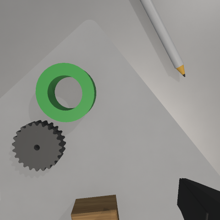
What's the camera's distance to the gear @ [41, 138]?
About 15.7 centimetres.
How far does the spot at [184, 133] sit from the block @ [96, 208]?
roughly 11.8 centimetres
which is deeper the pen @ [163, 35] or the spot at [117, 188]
The spot at [117, 188] lies farther out.
